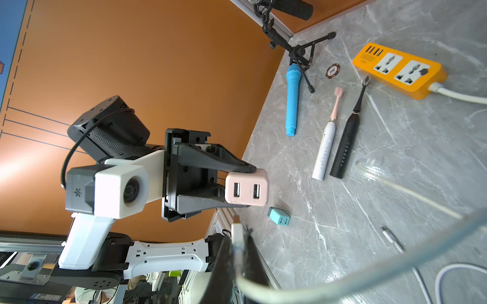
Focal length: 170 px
- Tell me whether the jaws would still fall short of the pink charger at (246, 186) once pushed 32 millimeters along their axis. Answer yes or no.
= yes
- State the distance between the gripper fingertips and the power strip at (404, 71). Answer in mm. Just the number.
= 403
- Work out how far the gripper fingertips are from the black toothbrush at (350, 130). Answer in mm. Just the number.
= 373
- is it lined up with the pink charger at (246, 186) within 26 millimeters or not
Answer yes or no.
= yes
